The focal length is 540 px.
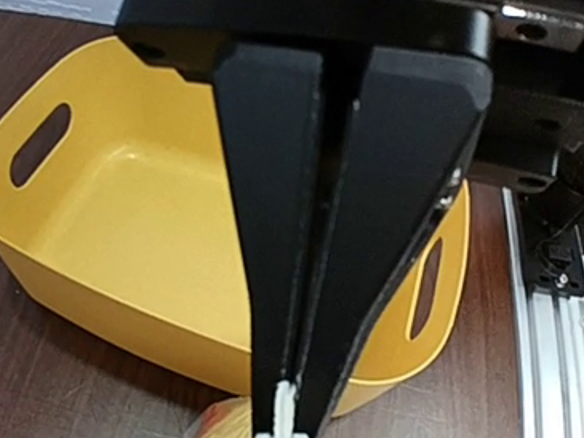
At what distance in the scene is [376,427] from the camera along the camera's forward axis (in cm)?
36.7

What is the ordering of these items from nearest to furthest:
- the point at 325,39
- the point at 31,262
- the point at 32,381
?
the point at 325,39
the point at 31,262
the point at 32,381

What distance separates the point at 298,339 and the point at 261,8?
5.8cm

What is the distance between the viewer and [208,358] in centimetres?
30.0

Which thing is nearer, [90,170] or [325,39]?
[325,39]

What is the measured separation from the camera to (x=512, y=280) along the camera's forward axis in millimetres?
466

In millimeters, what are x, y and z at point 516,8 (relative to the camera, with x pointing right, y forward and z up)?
(40, 84, 36)

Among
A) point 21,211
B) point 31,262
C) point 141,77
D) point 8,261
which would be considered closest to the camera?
point 31,262

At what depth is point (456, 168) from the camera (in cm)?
8.1

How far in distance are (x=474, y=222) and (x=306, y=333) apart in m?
0.442

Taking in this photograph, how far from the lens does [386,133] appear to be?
8.1cm

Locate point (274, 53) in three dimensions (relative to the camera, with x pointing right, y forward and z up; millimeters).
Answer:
(-3, 85, 27)

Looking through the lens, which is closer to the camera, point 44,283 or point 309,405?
point 309,405

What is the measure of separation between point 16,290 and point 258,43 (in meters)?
0.367

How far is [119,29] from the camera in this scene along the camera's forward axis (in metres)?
0.094

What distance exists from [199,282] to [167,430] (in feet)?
0.390

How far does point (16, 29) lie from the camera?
1.832ft

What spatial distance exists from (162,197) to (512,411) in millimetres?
341

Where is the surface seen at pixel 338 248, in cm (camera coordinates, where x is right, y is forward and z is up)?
(0.7, 8.6, -0.5)

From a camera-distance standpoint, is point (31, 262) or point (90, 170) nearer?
point (31, 262)

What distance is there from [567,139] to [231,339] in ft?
1.031

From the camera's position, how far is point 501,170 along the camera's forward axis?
0.408 feet

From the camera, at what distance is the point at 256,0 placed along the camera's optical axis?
8.6 cm
